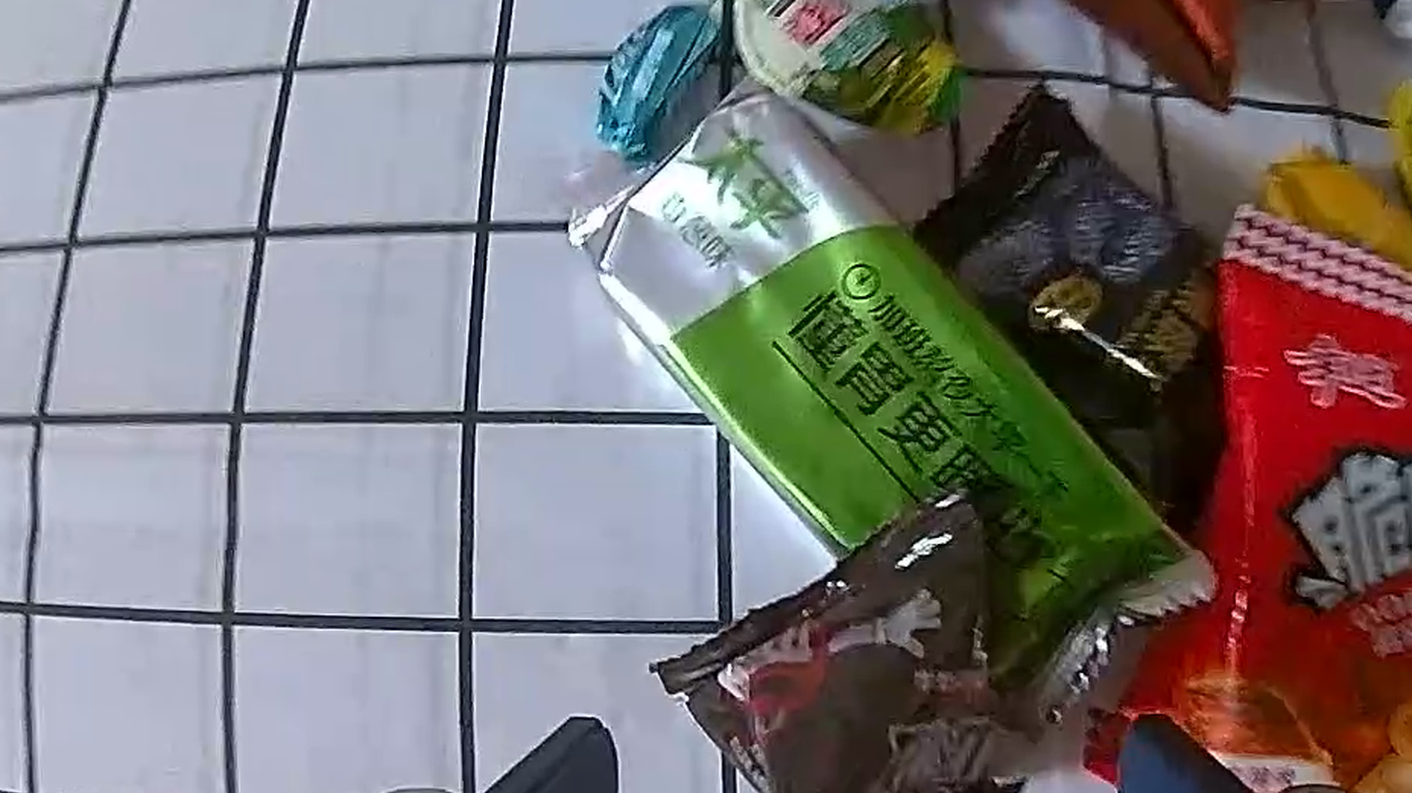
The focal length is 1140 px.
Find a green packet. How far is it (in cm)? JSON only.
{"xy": [777, 289], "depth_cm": 19.1}
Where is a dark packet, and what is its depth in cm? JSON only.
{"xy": [853, 701], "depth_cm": 16.9}
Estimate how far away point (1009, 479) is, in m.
0.189
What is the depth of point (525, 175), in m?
0.213
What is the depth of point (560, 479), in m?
0.204
